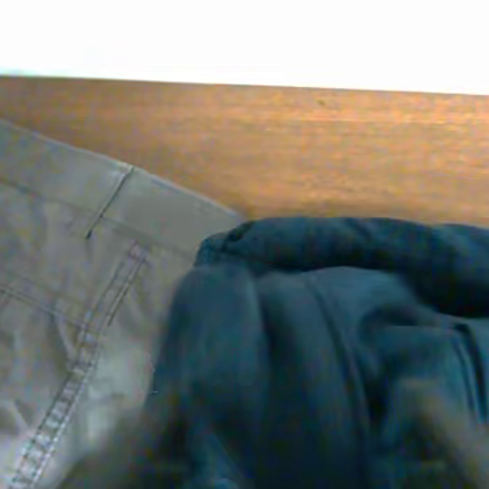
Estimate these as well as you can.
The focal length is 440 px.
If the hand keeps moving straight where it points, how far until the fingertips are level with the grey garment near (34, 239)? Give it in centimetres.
14.0
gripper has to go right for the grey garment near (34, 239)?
no
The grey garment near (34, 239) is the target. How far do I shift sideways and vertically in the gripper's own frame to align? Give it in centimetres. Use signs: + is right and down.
(-14.3, 2.8)
